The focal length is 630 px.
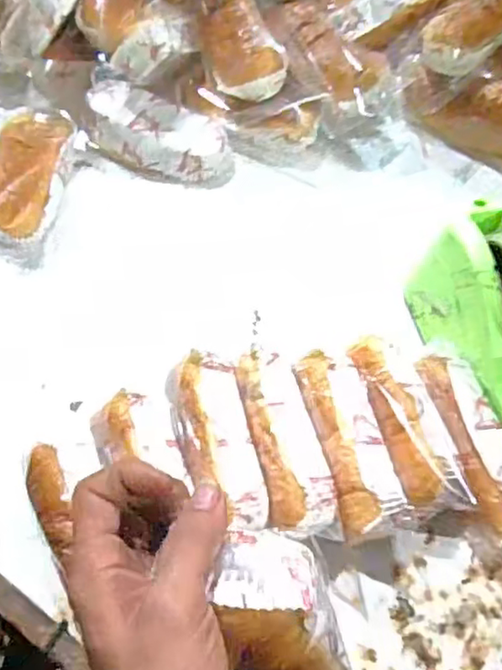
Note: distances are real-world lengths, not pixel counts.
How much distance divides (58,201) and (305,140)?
0.781 feet

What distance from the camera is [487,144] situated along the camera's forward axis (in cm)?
61.5

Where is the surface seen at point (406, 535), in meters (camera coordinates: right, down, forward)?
(0.114, 0.146, 0.460)

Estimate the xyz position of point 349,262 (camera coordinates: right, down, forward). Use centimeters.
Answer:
(9.1, -6.7, 58.2)

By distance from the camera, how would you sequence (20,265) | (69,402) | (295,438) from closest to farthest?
(295,438)
(69,402)
(20,265)

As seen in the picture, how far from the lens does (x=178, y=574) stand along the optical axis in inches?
9.43

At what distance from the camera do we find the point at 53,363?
0.508 meters

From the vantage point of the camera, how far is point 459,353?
46.7 cm

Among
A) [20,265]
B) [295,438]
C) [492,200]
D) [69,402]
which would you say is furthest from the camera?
[492,200]

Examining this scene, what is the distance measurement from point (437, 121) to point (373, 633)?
47.3 centimetres

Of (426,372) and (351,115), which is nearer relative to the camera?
(426,372)

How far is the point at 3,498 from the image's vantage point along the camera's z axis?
1.513ft

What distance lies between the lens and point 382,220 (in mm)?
602

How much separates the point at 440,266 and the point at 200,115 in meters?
0.273

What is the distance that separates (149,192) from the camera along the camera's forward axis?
0.595m

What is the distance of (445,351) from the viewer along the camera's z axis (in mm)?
472

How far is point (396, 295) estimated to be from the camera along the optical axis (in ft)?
1.830

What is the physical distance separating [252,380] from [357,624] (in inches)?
7.09

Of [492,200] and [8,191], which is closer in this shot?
[8,191]

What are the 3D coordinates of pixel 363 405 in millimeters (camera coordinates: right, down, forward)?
(79, 50, 446)

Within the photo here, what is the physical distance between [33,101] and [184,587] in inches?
20.63

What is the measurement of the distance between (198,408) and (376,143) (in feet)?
1.166
